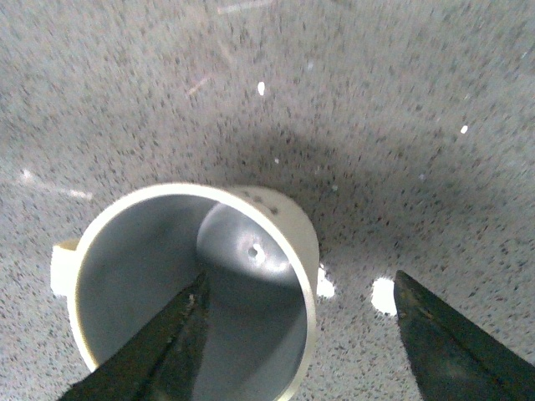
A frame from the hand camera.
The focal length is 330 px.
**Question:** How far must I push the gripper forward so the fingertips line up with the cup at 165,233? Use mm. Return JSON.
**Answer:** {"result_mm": 51}

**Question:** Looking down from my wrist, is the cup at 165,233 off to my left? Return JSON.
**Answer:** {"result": true}

